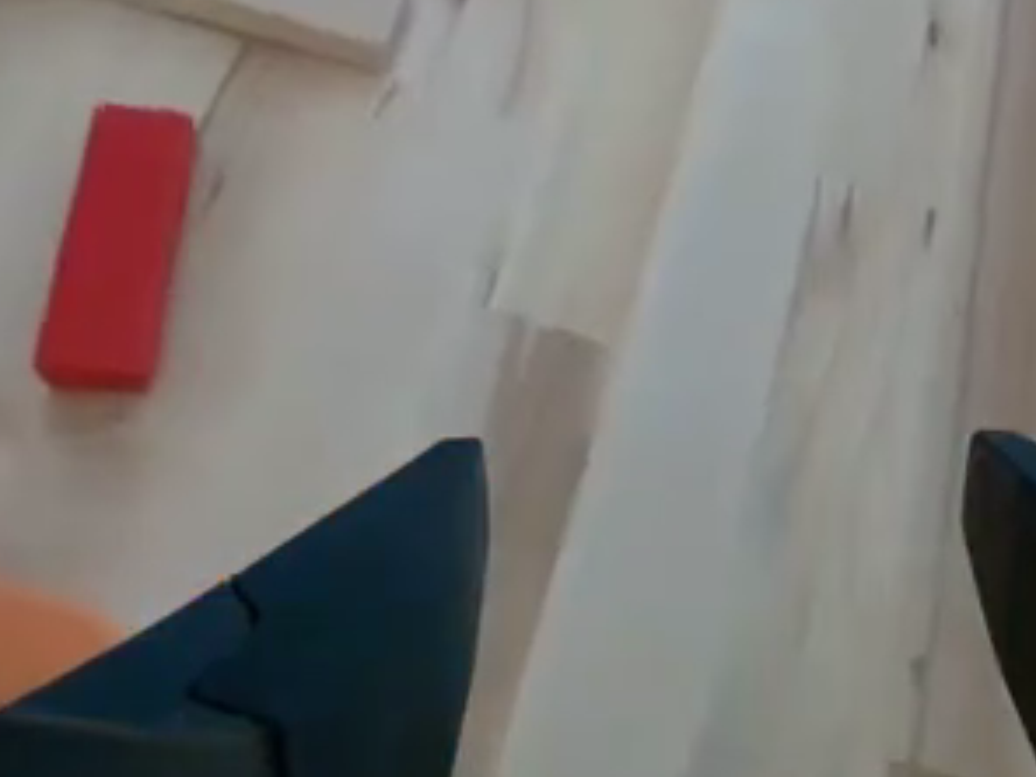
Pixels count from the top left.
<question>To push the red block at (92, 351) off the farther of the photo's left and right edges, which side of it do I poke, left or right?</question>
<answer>left</answer>
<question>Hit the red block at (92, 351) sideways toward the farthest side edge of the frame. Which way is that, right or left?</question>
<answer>right</answer>
